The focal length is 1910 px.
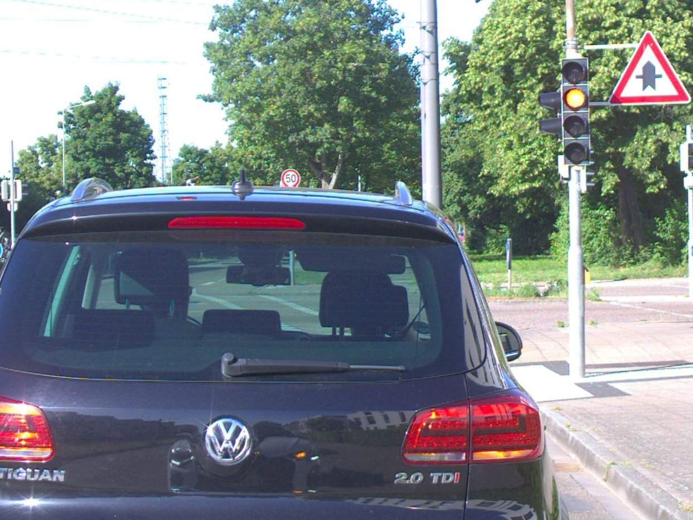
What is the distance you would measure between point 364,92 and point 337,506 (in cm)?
6570

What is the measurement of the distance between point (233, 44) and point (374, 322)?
64.7 metres

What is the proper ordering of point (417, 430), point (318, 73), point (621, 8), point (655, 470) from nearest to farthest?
point (417, 430), point (655, 470), point (621, 8), point (318, 73)

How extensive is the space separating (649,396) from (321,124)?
172ft

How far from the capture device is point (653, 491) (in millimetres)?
10839

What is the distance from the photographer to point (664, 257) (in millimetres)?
51908

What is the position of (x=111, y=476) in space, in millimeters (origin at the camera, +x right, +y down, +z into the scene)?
(-572, 523, 4662)

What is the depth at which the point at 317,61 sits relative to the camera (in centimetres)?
6602

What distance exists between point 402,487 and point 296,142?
209 ft

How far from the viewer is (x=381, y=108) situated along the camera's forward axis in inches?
2720

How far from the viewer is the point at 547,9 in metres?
49.4

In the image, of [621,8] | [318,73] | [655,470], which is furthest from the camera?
[318,73]

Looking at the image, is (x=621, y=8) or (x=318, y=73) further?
(x=318, y=73)

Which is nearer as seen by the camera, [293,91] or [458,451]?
[458,451]

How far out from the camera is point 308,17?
67.1m

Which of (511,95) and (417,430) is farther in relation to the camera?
(511,95)

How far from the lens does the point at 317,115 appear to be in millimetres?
68146

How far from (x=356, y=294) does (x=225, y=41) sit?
6733 centimetres

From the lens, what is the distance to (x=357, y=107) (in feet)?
218

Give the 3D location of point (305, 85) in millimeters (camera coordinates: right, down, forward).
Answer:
(-1446, -6081, 67073)

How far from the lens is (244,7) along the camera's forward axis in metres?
68.7

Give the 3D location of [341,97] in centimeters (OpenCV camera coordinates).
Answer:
(-17, -567, 6728)

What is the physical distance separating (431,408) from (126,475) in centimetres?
77
